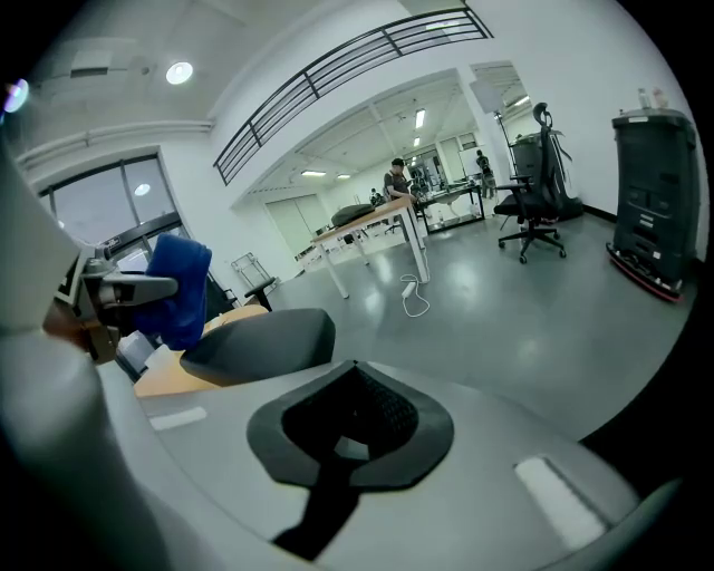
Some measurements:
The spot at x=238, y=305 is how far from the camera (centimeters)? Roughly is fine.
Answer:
340 centimeters.
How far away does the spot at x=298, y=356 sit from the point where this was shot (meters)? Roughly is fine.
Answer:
0.10 meters.
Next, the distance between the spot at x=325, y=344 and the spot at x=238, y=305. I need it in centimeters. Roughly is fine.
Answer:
430 centimeters.
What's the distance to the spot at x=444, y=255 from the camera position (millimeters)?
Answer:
1820 millimeters.
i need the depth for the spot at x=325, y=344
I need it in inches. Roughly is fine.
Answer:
5 inches.
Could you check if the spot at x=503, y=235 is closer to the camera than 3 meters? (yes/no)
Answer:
Yes.
